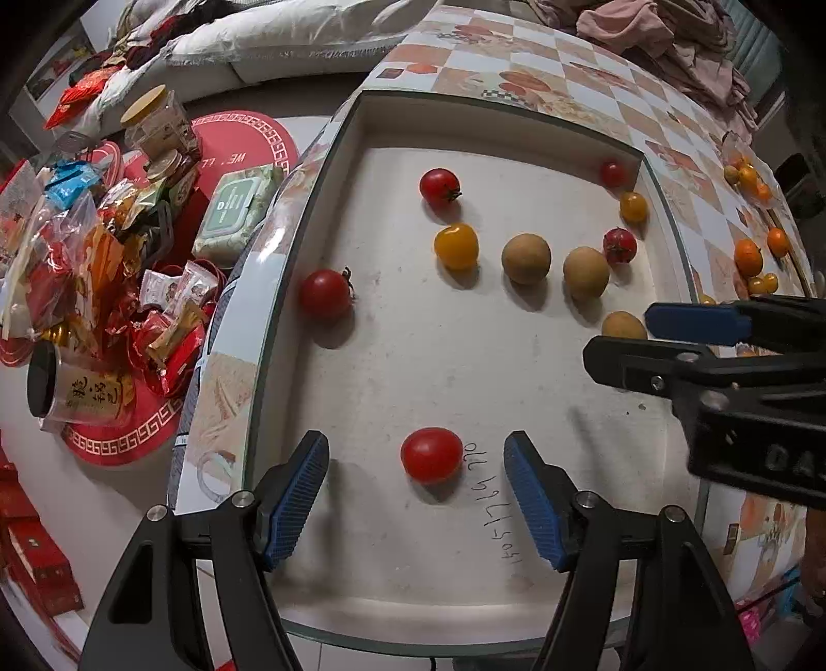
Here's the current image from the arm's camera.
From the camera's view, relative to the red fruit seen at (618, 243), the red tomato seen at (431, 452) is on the left.
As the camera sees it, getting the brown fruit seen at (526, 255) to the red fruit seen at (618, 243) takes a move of 6 centimeters to the right, 2 centimeters up and 1 centimeter forward.
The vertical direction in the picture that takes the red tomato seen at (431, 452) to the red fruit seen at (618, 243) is up.
